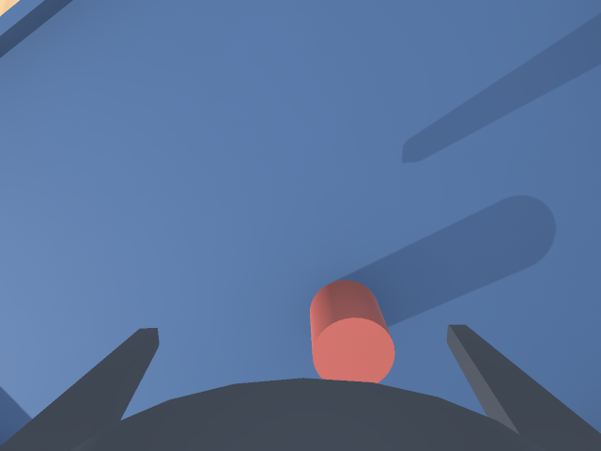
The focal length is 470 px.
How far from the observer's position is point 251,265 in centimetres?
18.2

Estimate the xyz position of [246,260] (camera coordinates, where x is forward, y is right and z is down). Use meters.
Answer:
(0.181, -0.021, 0.014)

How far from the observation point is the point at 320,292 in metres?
0.182

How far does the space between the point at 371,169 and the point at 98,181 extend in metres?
0.100

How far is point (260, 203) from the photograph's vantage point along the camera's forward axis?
175 mm

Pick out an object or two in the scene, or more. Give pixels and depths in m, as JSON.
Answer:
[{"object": "cylinder", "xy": [349, 334], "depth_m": 0.155}, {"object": "tray", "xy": [298, 189], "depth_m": 0.174}]

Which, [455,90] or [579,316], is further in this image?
[579,316]

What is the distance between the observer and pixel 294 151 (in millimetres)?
170

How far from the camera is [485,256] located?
182mm

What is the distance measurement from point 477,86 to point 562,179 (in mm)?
48

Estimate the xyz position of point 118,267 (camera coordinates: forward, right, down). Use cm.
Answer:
(18.1, -7.0, 1.6)

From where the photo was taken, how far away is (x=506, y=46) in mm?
161

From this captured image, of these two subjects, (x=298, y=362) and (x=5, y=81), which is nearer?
(x=5, y=81)

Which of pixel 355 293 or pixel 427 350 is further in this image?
pixel 427 350

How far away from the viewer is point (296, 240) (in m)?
0.179

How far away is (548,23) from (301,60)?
0.278 ft

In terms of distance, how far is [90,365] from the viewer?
0.633 feet

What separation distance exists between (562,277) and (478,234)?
3.9cm
